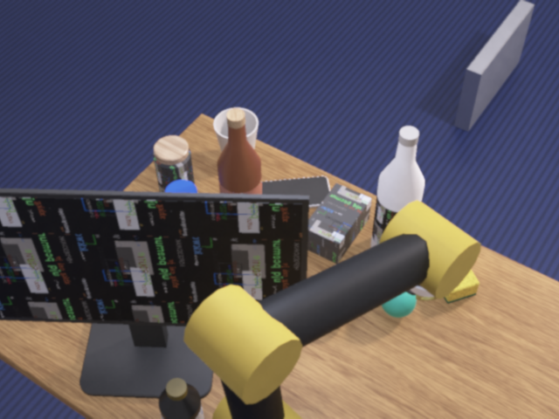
<question>How far from the camera would you say the monitor at (120, 267) is?</question>
<answer>1.22 m</answer>
<question>If I'm looking through this camera, how far away is pixel (141, 324)?</question>
<answer>1.34 m</answer>
<question>How much more distant from the viewpoint is the jar at (172, 161) than the bottle at (180, 401)?</question>
<answer>0.30 m</answer>
<question>Tell me how far into the scene the box at (337, 223) sits, measured from the camera.</question>
<answer>1.51 m</answer>
<question>Order pixel (364, 183) and pixel (99, 367) by distance to the camera: which is closest?</question>
<answer>Pixel (99, 367)</answer>
<question>How far does the camera sit from pixel (534, 364)?</question>
<answer>1.40 m</answer>
<question>How far are pixel (340, 259) and the bottle at (180, 401) from each other?</question>
<answer>0.45 m</answer>
